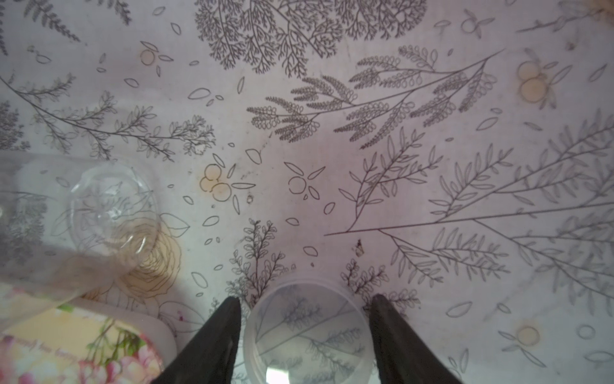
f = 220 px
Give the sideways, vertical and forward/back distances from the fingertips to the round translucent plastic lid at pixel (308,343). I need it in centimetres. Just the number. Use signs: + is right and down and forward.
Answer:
(0.2, 1.9, -0.2)
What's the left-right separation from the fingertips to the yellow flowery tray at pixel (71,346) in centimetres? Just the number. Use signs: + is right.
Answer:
-12.0
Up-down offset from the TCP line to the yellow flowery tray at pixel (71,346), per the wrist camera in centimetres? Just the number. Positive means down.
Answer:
2.9
